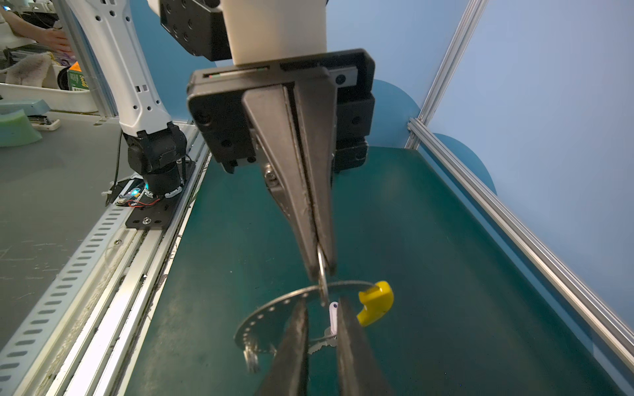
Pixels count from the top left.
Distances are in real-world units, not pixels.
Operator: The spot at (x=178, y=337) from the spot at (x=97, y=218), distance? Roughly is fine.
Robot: 272 mm.
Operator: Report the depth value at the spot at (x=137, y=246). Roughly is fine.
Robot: 382 mm.
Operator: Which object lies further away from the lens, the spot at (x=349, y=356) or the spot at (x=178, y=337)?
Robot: The spot at (x=178, y=337).
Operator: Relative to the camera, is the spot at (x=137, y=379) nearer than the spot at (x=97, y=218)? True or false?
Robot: True.
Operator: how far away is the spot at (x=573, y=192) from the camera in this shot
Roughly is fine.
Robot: 430 mm.
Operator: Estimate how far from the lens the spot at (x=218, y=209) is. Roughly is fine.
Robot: 468 mm.
